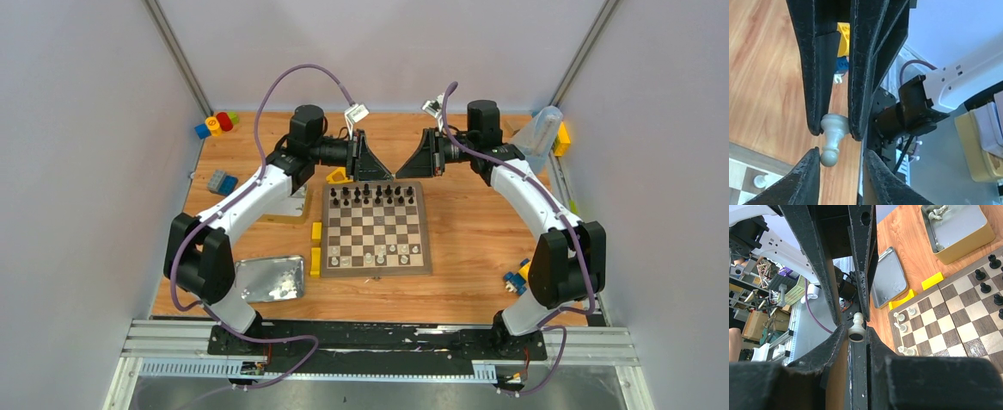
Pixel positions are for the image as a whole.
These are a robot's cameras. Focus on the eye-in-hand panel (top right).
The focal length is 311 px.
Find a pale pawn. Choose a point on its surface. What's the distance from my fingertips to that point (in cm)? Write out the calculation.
Where the fingertips would meet: at (841, 154), depth ~ 14.9 cm
Pale pawn: at (829, 140), depth ~ 14.6 cm
Forward = object depth - fingertip depth = 14.6 - 14.9 = -0.3 cm
Right of the fingertips ~ -0.5 cm
Down from the fingertips ~ -0.7 cm
Straight-line distance = sqrt(forward**2 + right**2 + down**2) = sqrt((-0.3)**2 + (-0.5)**2 + (-0.7)**2) = 0.9 cm
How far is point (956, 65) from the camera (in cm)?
47.9
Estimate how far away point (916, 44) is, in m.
0.84
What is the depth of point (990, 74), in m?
0.44
